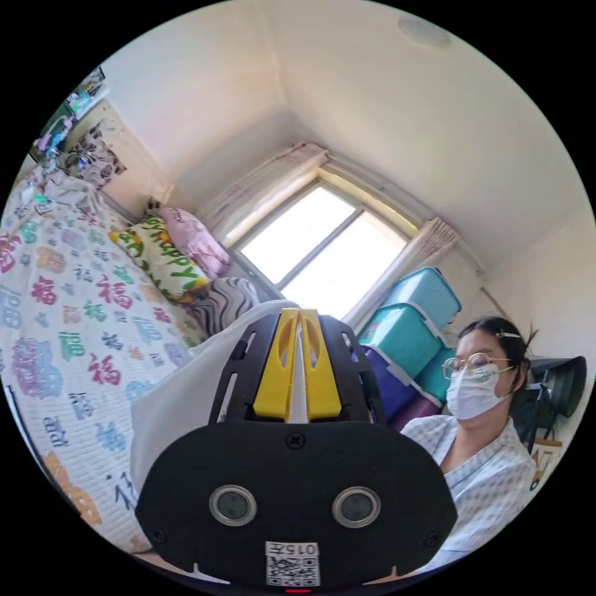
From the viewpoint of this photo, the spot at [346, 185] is 2.17 m away.
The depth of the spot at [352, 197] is 2.30 m.
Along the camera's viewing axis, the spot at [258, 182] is 1.99 m out.
